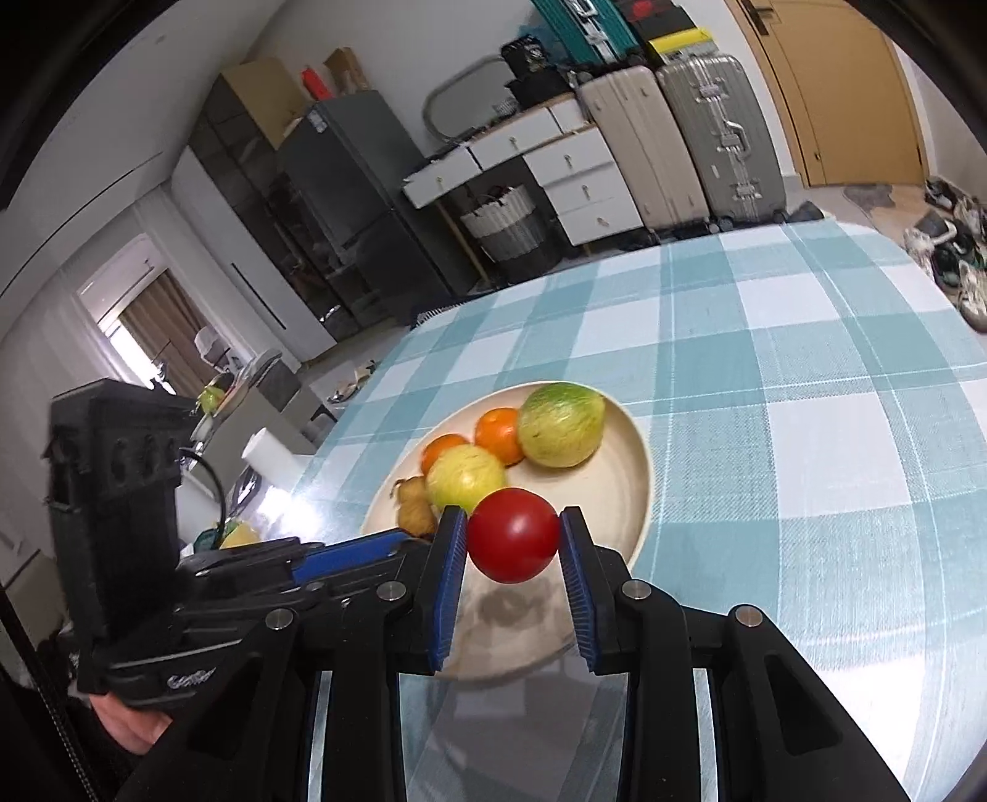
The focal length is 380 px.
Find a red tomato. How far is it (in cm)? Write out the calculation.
Pixel: (512, 530)
Edges: (486, 575), (538, 496)
Size in the image = sqrt((538 - 486)**2 + (575 - 496)**2) = 95 px
Real size ~ 3.0 cm
Distance from the camera = focal length * real size / size in the image = 380 * 3.0 / 95 = 12.0 cm
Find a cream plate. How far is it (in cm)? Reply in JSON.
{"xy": [509, 627], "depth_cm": 17.6}
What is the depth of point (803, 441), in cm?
15.9
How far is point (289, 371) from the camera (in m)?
1.612
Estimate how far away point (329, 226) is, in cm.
185.7
